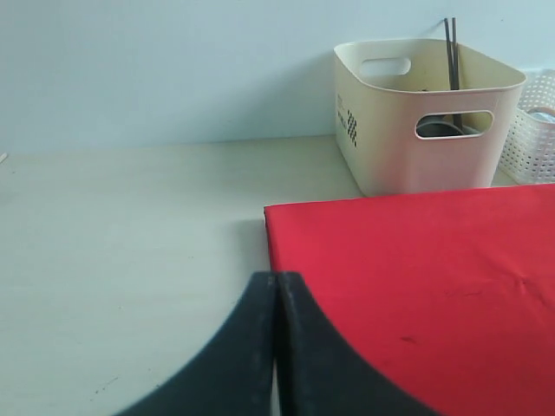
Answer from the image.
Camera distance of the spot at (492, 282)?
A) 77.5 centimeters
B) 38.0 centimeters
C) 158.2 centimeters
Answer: B
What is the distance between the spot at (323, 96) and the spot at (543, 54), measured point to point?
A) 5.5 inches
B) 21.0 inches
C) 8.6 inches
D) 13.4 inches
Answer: D
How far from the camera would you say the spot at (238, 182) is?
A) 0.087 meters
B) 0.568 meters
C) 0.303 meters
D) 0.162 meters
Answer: B
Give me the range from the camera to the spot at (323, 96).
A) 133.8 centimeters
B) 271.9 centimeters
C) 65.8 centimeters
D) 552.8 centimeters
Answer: C
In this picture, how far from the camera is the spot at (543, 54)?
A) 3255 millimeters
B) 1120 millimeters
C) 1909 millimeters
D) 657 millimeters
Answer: D
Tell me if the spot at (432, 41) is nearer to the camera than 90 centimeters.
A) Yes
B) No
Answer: A
